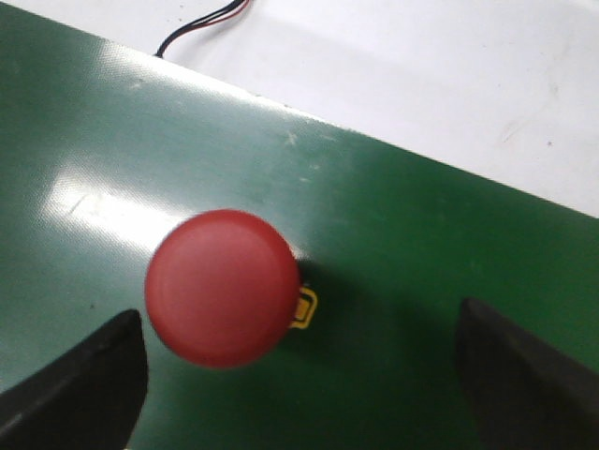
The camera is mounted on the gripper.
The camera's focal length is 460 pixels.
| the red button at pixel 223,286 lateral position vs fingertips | 1.9 cm left |
